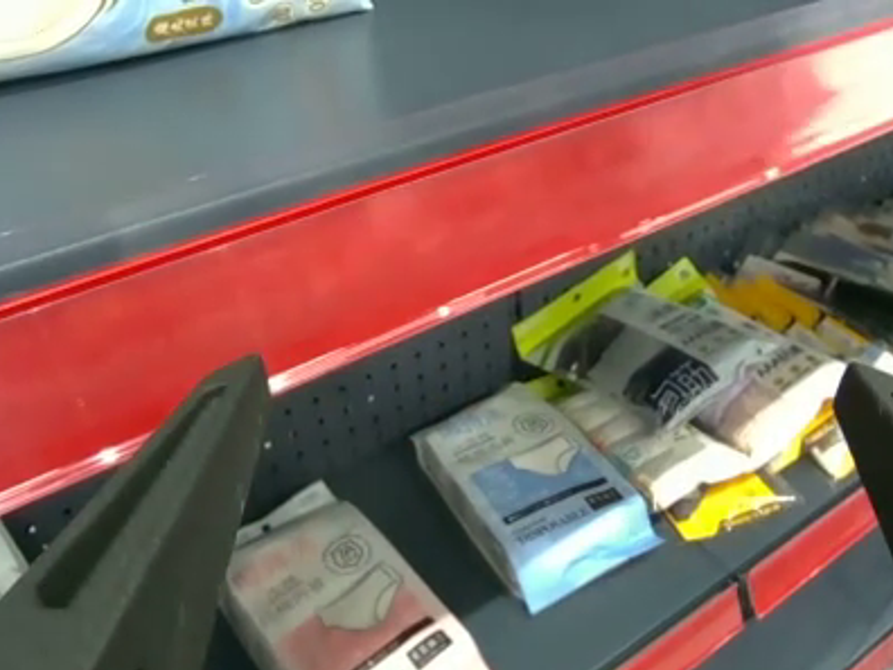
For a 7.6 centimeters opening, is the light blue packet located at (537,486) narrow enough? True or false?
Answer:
False.
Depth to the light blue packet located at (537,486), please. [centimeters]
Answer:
57.9 centimeters.
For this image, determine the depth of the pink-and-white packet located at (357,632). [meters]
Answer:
0.504 meters.
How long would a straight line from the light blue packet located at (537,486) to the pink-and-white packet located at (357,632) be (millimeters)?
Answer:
174 millimeters.
